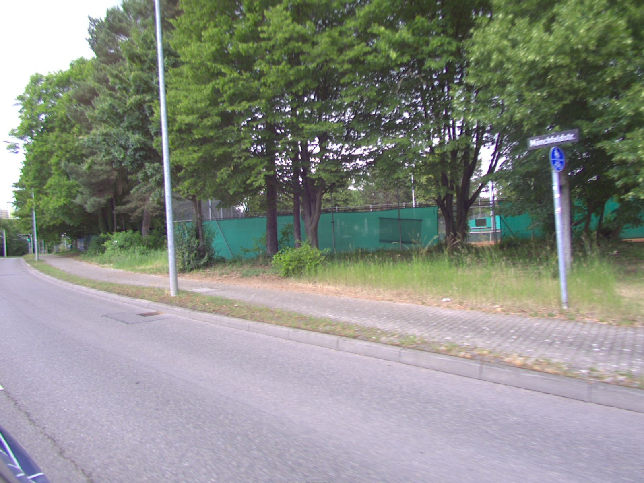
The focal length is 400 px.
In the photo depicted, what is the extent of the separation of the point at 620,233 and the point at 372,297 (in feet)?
40.6

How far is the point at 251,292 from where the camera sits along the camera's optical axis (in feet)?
34.2

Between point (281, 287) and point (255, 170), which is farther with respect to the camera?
point (255, 170)

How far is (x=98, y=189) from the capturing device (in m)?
25.9

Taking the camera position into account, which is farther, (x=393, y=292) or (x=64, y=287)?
(x=64, y=287)

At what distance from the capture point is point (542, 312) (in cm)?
657

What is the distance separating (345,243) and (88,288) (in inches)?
403

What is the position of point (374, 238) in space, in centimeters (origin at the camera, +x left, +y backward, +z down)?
(-239, -1834, -12)

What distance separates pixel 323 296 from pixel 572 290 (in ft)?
16.0

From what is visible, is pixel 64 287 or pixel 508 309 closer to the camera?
pixel 508 309

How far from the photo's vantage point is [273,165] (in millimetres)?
11850

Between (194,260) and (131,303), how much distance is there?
5.42 m

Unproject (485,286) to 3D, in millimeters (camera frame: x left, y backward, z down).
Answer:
(-3224, -7919, 867)

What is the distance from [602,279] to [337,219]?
11765 millimetres

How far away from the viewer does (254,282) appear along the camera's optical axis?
12220 mm

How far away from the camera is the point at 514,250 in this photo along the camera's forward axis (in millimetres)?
14968

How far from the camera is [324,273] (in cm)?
1083

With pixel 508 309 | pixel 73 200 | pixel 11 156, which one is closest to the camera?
pixel 508 309

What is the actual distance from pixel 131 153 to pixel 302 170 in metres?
5.94

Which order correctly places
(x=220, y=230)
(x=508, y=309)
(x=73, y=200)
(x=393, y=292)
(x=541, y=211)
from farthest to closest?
1. (x=73, y=200)
2. (x=220, y=230)
3. (x=541, y=211)
4. (x=393, y=292)
5. (x=508, y=309)

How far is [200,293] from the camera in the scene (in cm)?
1040

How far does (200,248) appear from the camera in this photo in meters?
16.0

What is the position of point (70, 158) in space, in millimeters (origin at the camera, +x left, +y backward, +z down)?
(17683, -28138, -5654)
